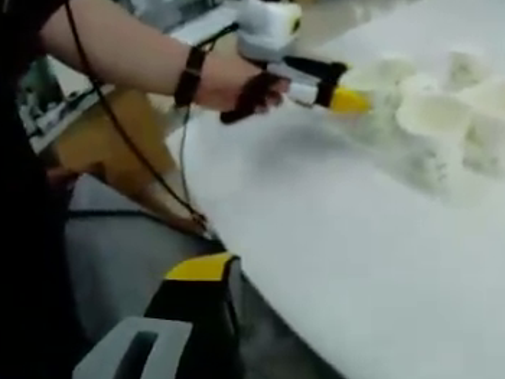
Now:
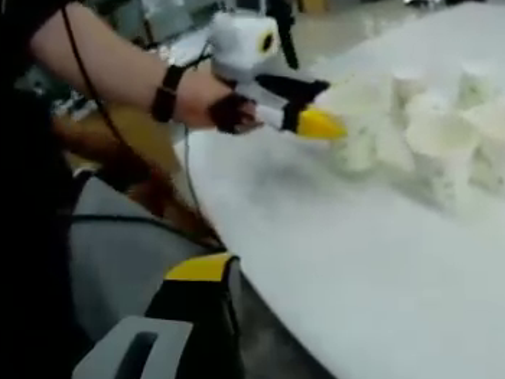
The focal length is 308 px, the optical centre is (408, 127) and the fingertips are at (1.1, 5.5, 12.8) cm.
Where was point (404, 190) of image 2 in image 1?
[395, 172]
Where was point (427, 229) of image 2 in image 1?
[420, 212]
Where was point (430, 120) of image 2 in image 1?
[422, 101]
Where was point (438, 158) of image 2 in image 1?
[431, 139]
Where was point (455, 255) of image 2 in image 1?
[449, 237]
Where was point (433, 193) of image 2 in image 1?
[425, 174]
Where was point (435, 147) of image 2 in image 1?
[427, 128]
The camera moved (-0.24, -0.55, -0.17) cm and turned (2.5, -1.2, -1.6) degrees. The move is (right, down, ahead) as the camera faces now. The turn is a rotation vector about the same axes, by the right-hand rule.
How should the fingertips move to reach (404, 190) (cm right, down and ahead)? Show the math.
In image 1: (395, 172)
Lens distortion: small
With the camera's turn undone = (395, 172) rotated by (-2.5, 1.2, 1.6) degrees = (400, 185)
Disparity in y = 185 - 190 = -5 px, too small to triangulate
Depth ≈ 35.4 cm
Right of the camera ≈ -0.5 cm
Down from the camera ≈ 7.5 cm
Offset = (right, down, depth) - fingertips = (-0.5, 7.5, 35.4) - (1.1, 5.5, 12.8) = (-1.6, 2.0, 22.6) cm
Would closing now pinch that exact spot? no
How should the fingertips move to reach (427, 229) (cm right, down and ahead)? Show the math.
In image 1: (420, 212)
Lens distortion: small
With the camera's turn undone = (420, 212) rotated by (-2.5, 1.2, 1.6) degrees = (424, 227)
Disparity in x = 424 - 427 = -3 px, too small to triangulate
Depth ≈ 30.4 cm
Right of the camera ≈ 2.0 cm
Down from the camera ≈ 10.6 cm
Offset = (right, down, depth) - fingertips = (2.0, 10.6, 30.4) - (1.1, 5.5, 12.8) = (0.9, 5.1, 17.6) cm
Would closing now pinch that exact spot? no
